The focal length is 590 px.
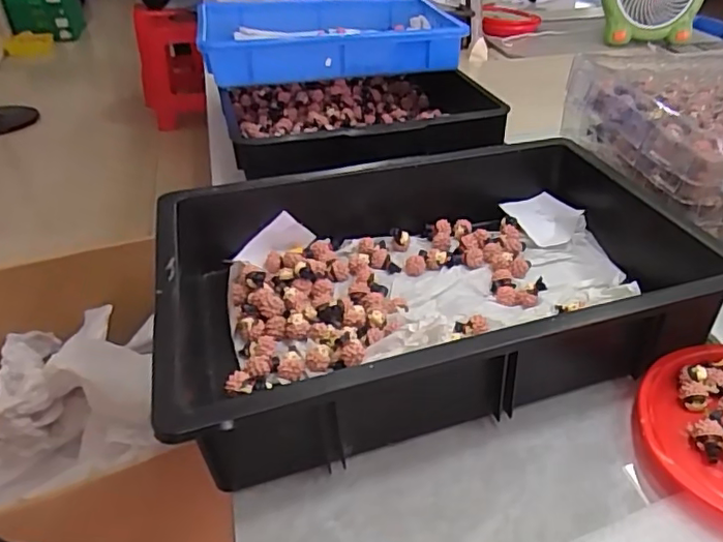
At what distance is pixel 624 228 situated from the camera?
0.629 metres

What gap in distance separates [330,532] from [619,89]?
0.600 m

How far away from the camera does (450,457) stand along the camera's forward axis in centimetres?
42.9

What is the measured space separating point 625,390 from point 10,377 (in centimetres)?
71.7

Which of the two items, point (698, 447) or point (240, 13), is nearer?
point (698, 447)

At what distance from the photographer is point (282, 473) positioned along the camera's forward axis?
0.425 metres

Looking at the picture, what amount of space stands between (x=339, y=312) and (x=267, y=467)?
167mm

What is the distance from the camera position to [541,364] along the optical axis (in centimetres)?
45.0

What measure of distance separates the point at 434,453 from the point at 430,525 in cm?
5.9

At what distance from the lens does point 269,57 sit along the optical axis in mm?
819

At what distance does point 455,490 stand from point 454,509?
0.015m

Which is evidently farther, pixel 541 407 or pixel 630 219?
pixel 630 219

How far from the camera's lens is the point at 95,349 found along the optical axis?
2.463 feet

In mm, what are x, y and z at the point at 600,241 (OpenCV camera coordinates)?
(275, -34, 644)

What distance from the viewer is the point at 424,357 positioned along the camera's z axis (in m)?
0.383

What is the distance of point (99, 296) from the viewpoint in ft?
2.729

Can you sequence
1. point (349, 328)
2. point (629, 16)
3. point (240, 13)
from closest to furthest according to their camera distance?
1. point (349, 328)
2. point (240, 13)
3. point (629, 16)

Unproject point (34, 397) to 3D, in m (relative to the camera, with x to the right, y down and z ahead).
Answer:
(-0.361, 0.143, 0.735)

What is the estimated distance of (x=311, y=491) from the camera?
0.416 m

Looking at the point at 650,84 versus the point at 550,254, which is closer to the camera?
the point at 550,254

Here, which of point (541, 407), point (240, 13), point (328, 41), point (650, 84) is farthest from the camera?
point (240, 13)

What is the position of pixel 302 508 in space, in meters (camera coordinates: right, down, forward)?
(-0.036, 0.158, 0.406)

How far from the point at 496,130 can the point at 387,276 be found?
0.253m
